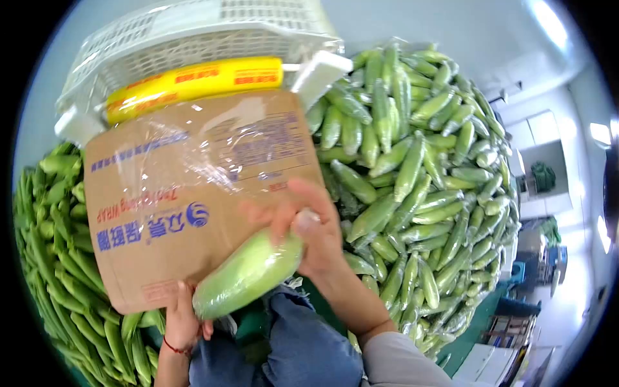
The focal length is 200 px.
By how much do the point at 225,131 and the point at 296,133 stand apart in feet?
0.45

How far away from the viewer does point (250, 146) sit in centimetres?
32.8

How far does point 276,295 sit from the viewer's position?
33.3 cm

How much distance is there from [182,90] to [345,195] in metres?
0.53

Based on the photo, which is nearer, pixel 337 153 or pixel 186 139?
pixel 186 139

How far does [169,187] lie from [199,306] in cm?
19.1

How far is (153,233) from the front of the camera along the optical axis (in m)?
0.23

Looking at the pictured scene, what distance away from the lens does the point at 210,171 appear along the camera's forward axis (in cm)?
29.2

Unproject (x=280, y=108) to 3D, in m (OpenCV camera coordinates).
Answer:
(-0.071, -0.168, 0.363)

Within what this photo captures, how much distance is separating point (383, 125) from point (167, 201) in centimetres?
58.3

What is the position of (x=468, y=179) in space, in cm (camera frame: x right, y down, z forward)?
(57.8, -5.4, 59.5)

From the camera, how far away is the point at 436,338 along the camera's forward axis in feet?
2.27

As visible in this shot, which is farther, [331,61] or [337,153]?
[337,153]

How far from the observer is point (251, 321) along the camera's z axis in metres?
0.50

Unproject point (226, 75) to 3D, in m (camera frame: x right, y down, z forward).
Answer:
(-0.180, -0.236, 0.317)

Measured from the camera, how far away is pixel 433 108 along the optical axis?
1.912 feet

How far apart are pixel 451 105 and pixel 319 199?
0.76 metres

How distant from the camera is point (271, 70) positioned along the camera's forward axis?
362 mm

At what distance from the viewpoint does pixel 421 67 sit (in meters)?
0.61

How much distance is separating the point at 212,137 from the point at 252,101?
0.348 ft
